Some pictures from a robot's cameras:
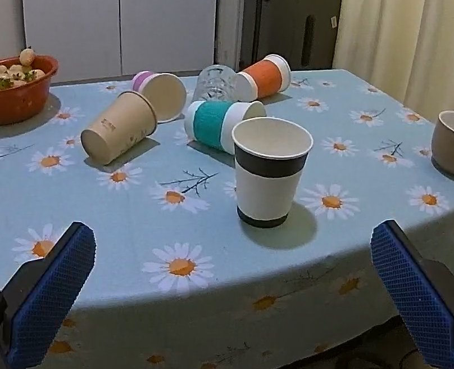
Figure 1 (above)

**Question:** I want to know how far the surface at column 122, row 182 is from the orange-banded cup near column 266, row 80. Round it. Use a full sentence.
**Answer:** The straight-line distance between the surface at column 122, row 182 and the orange-banded cup near column 266, row 80 is 0.32 m.

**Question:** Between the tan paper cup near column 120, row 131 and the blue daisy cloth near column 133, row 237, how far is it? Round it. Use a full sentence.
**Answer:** The distance of the blue daisy cloth near column 133, row 237 from the tan paper cup near column 120, row 131 is about 0.14 m.

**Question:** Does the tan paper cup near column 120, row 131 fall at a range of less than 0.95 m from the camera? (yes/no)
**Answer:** yes

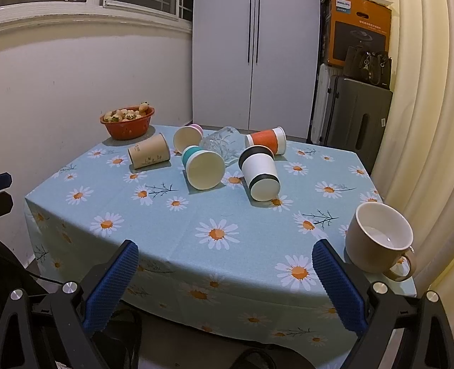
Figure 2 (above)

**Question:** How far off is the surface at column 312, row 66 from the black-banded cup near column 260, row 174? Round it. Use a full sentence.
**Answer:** distance from the black-banded cup near column 260, row 174 to the surface at column 312, row 66 is roughly 1.47 m

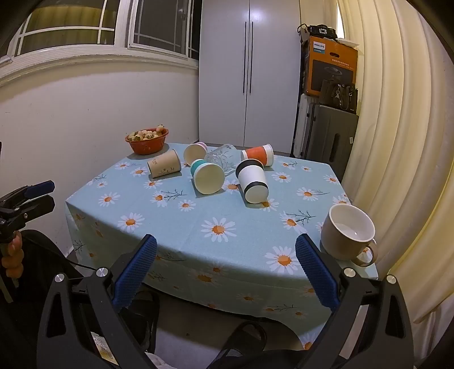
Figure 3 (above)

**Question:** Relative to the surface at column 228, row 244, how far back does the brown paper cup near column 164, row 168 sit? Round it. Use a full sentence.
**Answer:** The brown paper cup near column 164, row 168 is farther from the camera than the surface at column 228, row 244 by 0.17 m.

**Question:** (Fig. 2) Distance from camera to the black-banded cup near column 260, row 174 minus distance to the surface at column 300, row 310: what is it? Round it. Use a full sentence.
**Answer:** Compared with the surface at column 300, row 310, the black-banded cup near column 260, row 174 is farther from the lens by 0.12 m.

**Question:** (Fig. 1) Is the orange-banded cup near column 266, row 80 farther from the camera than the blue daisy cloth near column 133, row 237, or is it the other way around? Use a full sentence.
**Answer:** In terms of distance to the camera, between the orange-banded cup near column 266, row 80 and the blue daisy cloth near column 133, row 237 the larger belongs to the orange-banded cup.

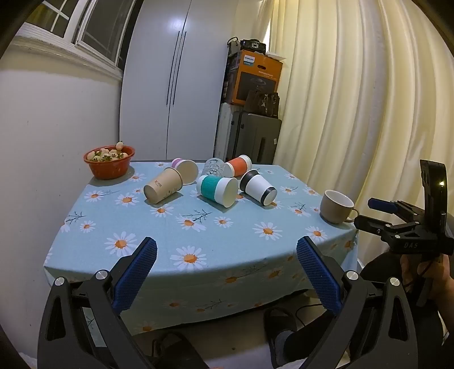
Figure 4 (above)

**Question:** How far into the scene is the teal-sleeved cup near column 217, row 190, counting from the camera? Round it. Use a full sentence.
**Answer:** Measured from the camera, the teal-sleeved cup near column 217, row 190 is 0.41 m away.

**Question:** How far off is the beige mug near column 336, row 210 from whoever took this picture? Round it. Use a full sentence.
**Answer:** The beige mug near column 336, row 210 lies at roughly 0.41 m from the camera.

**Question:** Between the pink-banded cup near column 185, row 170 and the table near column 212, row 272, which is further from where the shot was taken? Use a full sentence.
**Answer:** Comparing how far the table near column 212, row 272 and the pink-banded cup near column 185, row 170 are from the camera, the farther is the pink-banded cup.

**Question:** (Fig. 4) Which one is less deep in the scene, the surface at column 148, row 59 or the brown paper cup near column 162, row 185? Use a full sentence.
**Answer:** Weighing the surface at column 148, row 59 against the brown paper cup near column 162, row 185 for camera distance, the nearer is the brown paper cup near column 162, row 185.

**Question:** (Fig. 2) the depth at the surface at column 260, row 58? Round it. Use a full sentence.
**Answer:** From the lens, the surface at column 260, row 58 is about 1.46 m away.

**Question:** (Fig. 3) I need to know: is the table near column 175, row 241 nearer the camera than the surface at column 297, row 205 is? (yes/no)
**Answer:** yes

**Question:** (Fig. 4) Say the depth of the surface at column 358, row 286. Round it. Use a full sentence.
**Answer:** Judging by eye, the surface at column 358, row 286 is 0.06 m from the camera.

